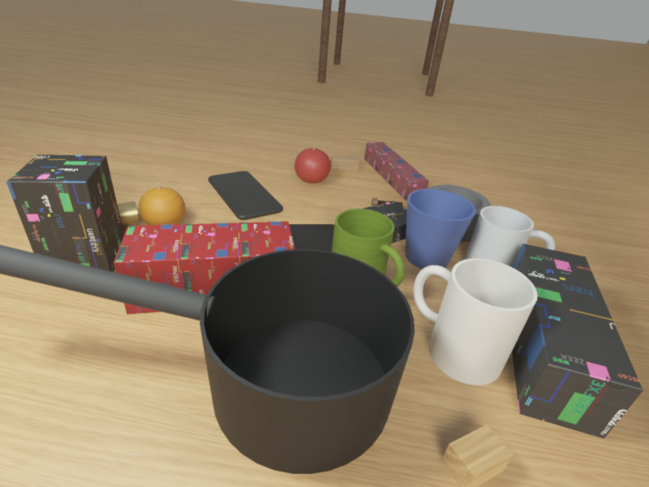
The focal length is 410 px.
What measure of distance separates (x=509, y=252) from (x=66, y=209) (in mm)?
514

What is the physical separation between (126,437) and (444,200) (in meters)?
0.456

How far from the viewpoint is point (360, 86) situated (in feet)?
4.716

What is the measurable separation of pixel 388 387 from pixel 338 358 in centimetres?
11.9

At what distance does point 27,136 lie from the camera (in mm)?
818

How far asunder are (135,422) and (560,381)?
0.355 metres

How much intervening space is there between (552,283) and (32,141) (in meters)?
0.929

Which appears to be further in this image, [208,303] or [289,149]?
[289,149]

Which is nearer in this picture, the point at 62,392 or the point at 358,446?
the point at 358,446

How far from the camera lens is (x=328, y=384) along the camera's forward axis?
1.236 feet

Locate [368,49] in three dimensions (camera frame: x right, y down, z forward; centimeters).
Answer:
(23.9, -104.4, 218.8)

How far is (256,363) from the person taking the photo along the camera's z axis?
390 millimetres

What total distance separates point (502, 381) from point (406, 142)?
2.262 ft

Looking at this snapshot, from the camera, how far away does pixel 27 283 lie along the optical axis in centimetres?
46.2

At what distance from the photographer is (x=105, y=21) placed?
89.80 inches

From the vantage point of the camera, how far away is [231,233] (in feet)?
1.495

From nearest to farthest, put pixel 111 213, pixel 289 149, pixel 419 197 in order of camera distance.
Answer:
pixel 111 213 < pixel 419 197 < pixel 289 149

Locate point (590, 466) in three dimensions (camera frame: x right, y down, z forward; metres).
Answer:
(0.220, 0.184, 0.335)

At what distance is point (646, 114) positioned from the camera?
4.685 feet

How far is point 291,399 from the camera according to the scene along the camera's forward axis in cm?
25.7

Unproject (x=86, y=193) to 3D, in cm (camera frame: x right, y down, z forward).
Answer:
(-24.7, -5.2, 42.1)

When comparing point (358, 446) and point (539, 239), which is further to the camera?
point (539, 239)

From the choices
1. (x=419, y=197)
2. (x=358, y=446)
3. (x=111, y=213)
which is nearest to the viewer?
(x=358, y=446)
